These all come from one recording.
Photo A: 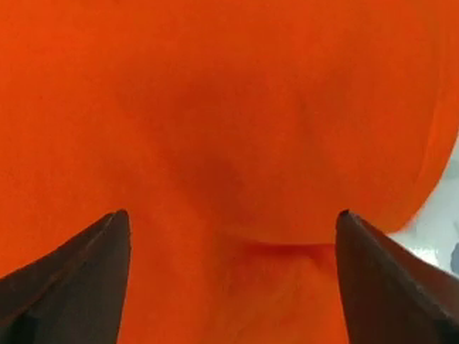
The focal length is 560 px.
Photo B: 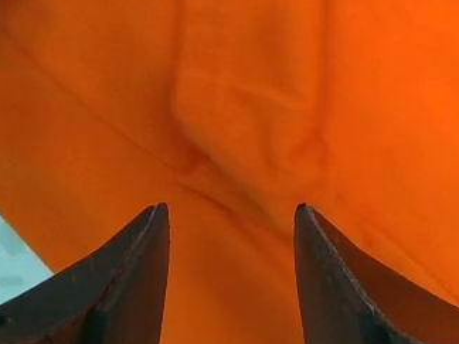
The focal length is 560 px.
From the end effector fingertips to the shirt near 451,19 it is 4.9 inches.
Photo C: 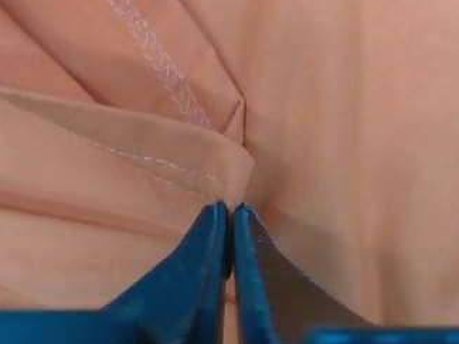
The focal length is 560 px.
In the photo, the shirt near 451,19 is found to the right of the gripper.
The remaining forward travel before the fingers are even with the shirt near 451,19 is 1.6 inches.
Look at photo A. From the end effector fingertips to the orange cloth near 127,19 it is 8.0 inches.
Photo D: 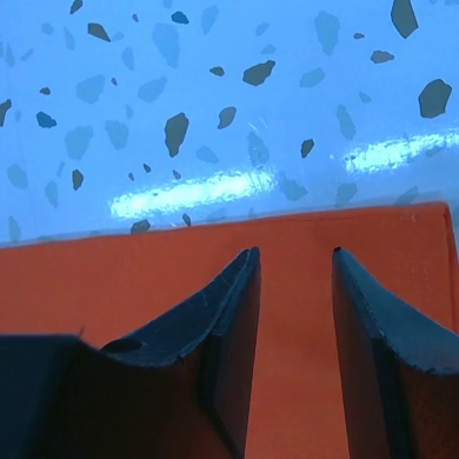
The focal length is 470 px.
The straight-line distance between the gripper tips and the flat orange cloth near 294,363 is 4.7 inches.
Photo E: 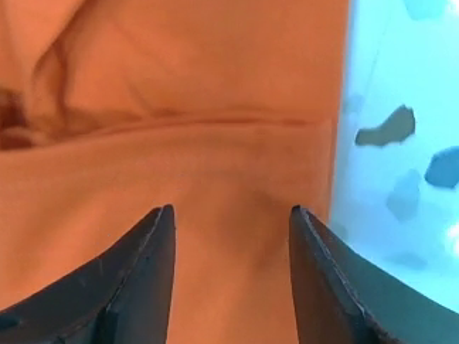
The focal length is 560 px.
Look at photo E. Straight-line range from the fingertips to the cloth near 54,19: 3.0 inches.
